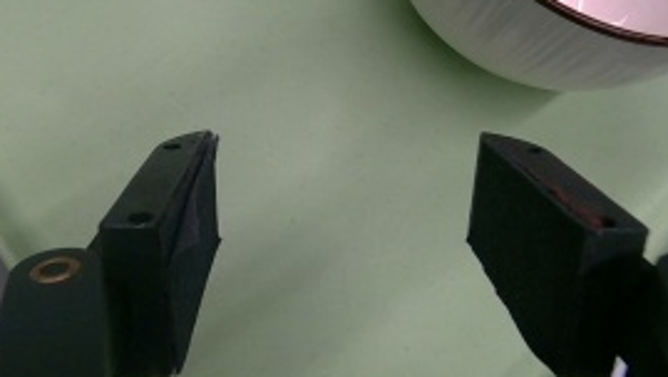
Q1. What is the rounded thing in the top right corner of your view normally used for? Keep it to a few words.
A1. Holding food

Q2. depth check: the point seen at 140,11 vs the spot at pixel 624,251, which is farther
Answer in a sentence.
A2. Comparing the point seen at 140,11 with the spot at pixel 624,251, the object at greater depth is the point seen at 140,11.

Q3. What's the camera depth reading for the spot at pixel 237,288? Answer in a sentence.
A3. The camera is separated from the spot at pixel 237,288 by 20.1 centimetres.

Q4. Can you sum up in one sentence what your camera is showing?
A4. My two dark gripper fingers are open above a pale green surface, with part of a whitish bowl with a dark rim at the top right.

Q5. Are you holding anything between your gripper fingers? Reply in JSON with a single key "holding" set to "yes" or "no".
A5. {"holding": "no"}

